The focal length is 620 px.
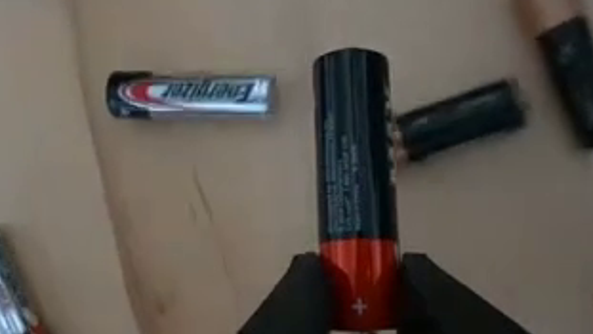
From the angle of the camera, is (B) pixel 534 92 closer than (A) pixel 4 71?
Yes

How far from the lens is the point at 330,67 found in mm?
112

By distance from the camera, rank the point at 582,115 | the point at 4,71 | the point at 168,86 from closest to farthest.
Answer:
the point at 582,115 < the point at 168,86 < the point at 4,71

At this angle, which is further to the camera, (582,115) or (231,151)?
(231,151)

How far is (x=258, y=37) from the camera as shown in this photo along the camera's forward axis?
0.18 m

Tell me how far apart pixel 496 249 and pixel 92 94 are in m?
0.13

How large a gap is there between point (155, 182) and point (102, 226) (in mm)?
22

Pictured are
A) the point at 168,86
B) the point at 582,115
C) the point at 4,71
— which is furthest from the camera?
the point at 4,71

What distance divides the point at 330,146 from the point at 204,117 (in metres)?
0.08

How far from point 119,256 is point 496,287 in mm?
112

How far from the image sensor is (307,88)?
18.1 centimetres

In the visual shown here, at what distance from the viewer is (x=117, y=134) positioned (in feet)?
0.64

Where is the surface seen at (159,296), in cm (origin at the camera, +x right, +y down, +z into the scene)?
(-4.2, 3.9, 18.8)

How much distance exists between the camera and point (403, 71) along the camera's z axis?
17.5cm

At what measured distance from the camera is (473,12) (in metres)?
0.17

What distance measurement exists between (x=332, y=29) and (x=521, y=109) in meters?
0.06

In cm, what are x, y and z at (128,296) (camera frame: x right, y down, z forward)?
(-5.1, 4.0, 19.0)

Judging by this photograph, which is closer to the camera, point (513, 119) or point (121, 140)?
point (513, 119)

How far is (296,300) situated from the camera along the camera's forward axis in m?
0.08

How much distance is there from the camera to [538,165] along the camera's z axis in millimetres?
165

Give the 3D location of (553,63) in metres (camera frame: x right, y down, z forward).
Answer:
(0.066, -0.027, 0.158)

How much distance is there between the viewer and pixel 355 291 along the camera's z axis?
0.333 ft

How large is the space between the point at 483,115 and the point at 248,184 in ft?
0.23
